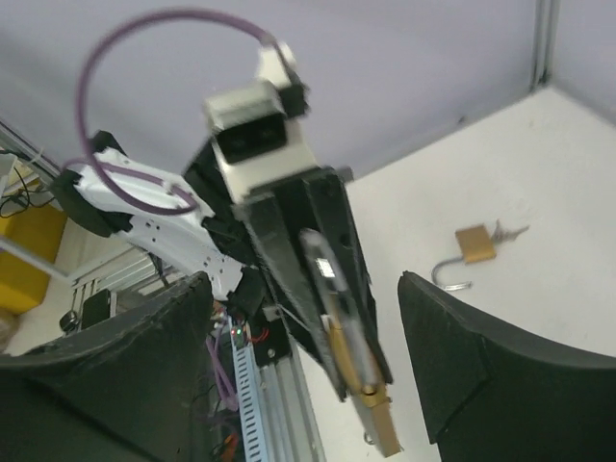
[INFO] excess range of pixel (577, 87) relative to pixel (188, 202): 0.387 m
[INFO] nearest pick (pixel (244, 69), pixel (310, 294)): Pixel (310, 294)
[INFO] more remote of pixel (539, 192) and pixel (431, 399): Pixel (539, 192)
[INFO] measured depth of pixel (88, 28): 0.588 m
